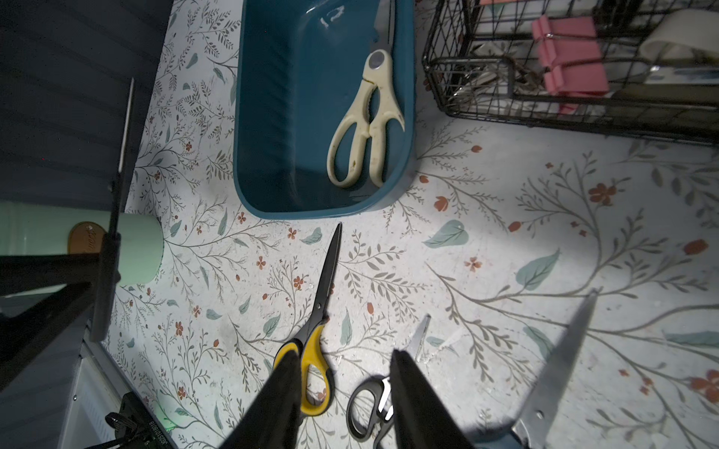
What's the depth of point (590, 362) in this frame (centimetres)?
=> Close to 15.5 centimetres.
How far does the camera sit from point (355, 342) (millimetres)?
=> The depth is 229 millimetres.
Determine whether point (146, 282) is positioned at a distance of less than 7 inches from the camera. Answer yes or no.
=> No
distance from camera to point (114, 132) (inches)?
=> Somewhere near 17.9 inches.
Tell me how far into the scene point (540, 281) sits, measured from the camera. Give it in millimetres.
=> Point (540, 281) sits about 170 millimetres away.
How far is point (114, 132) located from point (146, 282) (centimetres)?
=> I get 26.9 centimetres.
